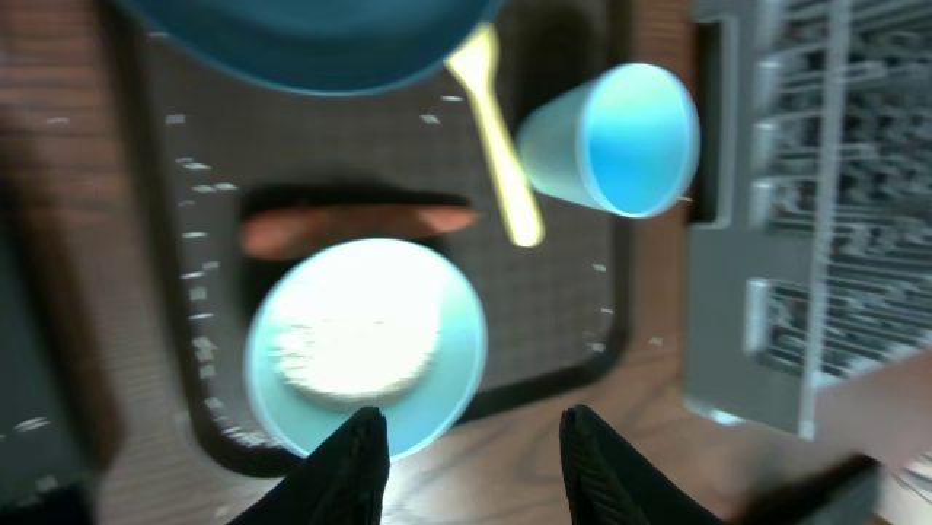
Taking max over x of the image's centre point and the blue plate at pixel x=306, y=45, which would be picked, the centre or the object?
the centre
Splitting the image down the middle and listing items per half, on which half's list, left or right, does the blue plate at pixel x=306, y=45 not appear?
right
